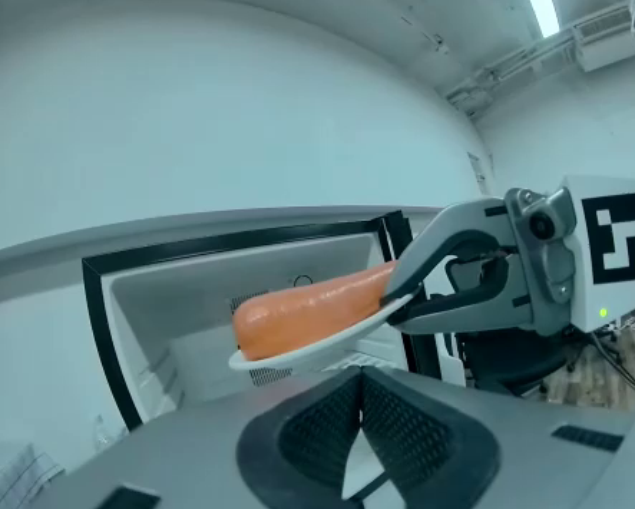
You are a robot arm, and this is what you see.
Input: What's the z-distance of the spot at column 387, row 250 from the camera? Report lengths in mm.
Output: ~342mm.
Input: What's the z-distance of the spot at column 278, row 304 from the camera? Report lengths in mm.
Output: ~131mm.
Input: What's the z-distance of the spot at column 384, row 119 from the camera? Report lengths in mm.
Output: ~1330mm.
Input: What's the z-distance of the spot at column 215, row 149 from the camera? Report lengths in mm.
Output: ~810mm.
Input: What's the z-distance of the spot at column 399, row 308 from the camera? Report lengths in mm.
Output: ~143mm.
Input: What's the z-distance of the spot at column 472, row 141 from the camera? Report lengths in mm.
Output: ~2130mm.
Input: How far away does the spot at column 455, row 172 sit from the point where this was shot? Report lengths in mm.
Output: ~1679mm.
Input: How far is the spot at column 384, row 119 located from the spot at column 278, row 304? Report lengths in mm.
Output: ~1624mm.
